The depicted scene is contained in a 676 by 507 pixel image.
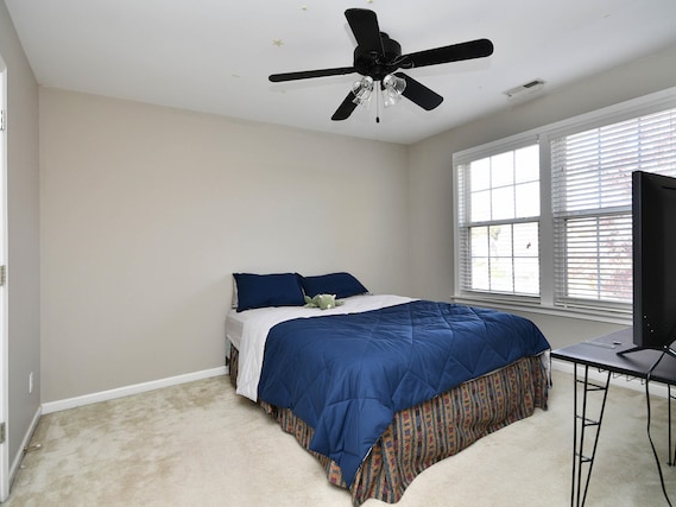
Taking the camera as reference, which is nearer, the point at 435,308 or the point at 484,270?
the point at 435,308

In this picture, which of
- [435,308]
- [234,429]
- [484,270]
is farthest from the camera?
[484,270]

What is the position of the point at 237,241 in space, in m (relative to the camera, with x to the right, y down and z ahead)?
(-1.02, -0.12, 3.60)

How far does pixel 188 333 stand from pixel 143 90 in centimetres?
215

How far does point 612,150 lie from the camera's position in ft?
9.72

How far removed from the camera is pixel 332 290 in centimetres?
378

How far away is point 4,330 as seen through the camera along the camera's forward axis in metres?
1.76

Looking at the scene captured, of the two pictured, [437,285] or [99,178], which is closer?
[99,178]

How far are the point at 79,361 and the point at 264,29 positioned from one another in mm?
2879

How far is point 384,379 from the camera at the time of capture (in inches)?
68.7

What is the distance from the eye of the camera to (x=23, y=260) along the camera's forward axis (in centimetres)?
221

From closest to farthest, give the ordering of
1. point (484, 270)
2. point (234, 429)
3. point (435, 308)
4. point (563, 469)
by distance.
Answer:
point (563, 469) → point (234, 429) → point (435, 308) → point (484, 270)

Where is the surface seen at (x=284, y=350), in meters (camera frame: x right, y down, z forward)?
(-0.34, 0.63, 2.30)

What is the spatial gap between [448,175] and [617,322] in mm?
2261

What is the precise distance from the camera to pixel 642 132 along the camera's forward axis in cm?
280

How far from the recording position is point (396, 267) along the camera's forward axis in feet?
15.6

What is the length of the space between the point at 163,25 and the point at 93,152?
1362mm

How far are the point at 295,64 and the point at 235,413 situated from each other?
263 cm

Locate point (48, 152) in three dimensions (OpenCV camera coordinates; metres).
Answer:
(-2.27, -0.79, 2.79)

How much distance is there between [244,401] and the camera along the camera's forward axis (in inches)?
112

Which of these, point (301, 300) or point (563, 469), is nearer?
point (563, 469)

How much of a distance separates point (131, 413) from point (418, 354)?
2.22 m

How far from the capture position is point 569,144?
3.24 metres
